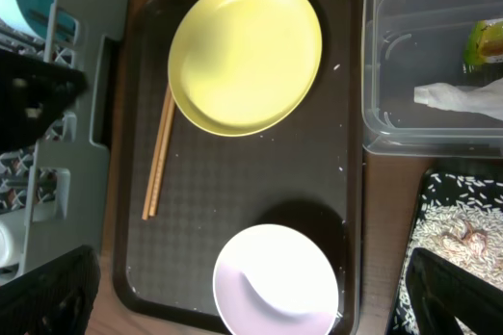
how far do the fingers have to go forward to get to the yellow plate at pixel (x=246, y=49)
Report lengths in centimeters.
Around 31.4 centimeters
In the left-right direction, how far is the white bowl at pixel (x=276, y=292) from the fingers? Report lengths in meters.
Right 0.027 meters
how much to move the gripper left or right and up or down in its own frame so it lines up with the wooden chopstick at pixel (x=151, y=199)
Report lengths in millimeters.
Left 124 millimeters, down 137 millimeters
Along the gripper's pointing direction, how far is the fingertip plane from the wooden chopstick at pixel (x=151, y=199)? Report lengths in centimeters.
Around 26.4 centimeters
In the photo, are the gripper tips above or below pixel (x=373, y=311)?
Above
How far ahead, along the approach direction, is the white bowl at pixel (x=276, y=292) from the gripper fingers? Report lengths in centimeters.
Around 16.6 centimeters
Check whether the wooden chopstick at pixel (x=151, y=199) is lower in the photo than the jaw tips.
No
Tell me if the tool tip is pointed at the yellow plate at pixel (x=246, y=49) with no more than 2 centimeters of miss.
No
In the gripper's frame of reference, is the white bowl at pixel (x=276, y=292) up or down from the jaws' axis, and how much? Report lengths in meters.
Down 0.187 meters
